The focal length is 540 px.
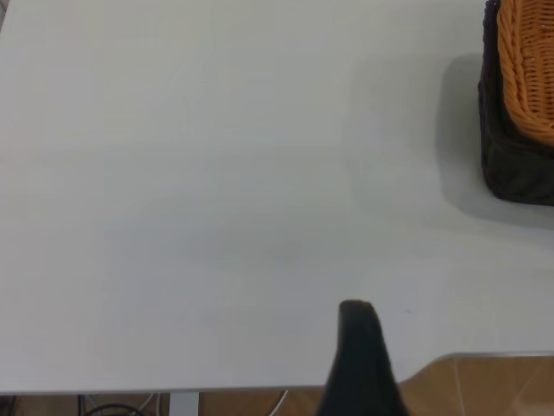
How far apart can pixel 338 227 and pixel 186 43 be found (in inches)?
10.73

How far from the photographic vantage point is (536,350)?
1.540ft

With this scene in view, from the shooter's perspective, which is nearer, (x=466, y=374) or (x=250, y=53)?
(x=250, y=53)

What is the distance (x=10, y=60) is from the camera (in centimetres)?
59.5

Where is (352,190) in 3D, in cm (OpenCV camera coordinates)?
(7.4, -1.7, 53.3)

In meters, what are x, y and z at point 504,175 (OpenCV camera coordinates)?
(0.200, -0.029, 0.483)

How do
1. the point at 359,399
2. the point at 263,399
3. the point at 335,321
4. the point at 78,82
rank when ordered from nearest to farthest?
the point at 359,399, the point at 335,321, the point at 78,82, the point at 263,399

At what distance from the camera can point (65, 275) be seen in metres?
0.492

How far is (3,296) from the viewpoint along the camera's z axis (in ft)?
1.585

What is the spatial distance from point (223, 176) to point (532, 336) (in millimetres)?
315

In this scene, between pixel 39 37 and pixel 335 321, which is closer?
pixel 335 321

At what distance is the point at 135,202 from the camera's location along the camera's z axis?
0.525 metres

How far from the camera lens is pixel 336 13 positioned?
63.2 centimetres

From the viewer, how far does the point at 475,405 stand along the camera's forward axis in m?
1.237

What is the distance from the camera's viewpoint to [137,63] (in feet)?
1.957

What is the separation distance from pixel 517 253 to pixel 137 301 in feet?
1.141

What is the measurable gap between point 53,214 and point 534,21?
489 mm
